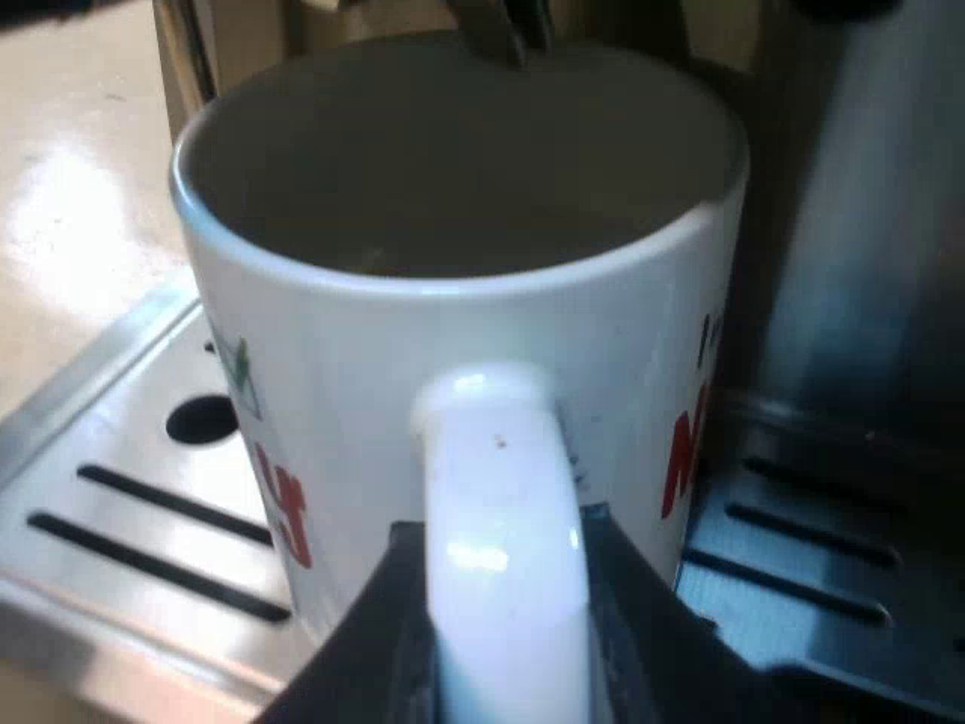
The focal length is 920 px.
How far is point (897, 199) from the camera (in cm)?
17.9
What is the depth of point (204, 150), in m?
0.140
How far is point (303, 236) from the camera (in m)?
0.162
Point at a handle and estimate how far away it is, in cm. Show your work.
Location: (496, 500)
Edge pixels: (425, 552), (582, 540)
Apparent span = √((582 - 425)² + (552 - 540)²) = 157 px
True span ≈ 1.6 cm
Distance from the camera = focal length × true span / apparent span = 920 × 1.6 / 157 = 9.4 cm
